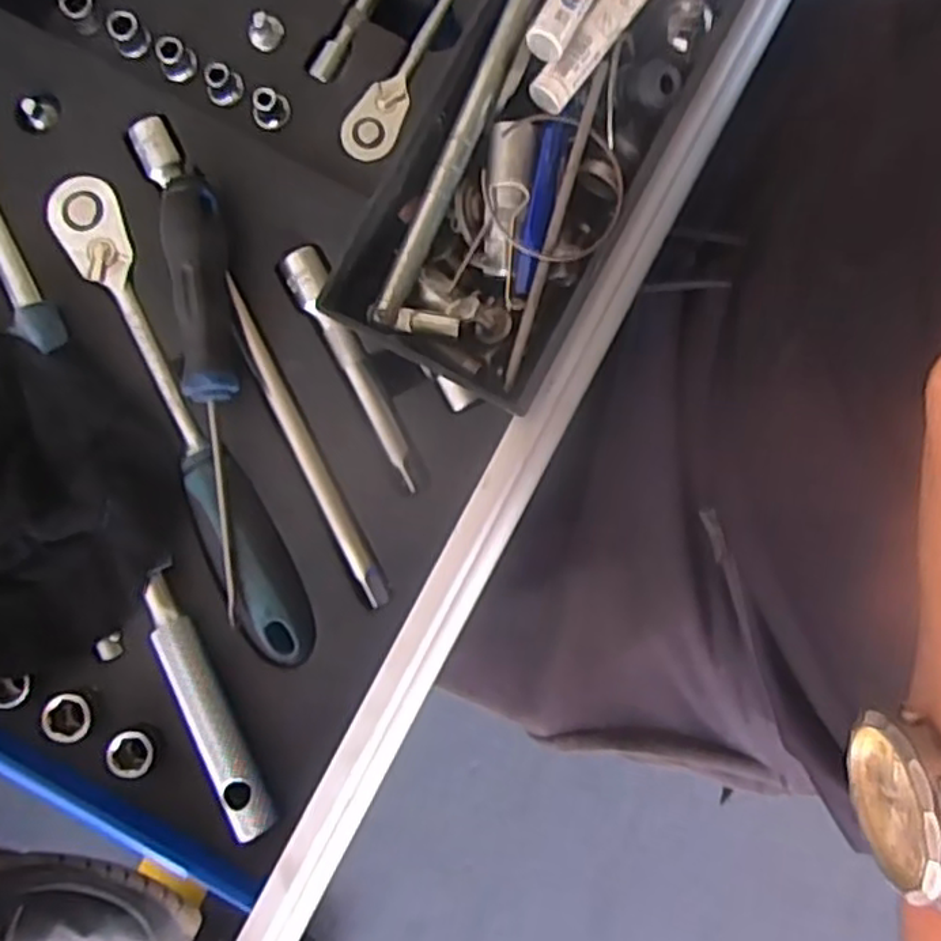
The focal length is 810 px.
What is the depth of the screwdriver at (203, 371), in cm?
35.1
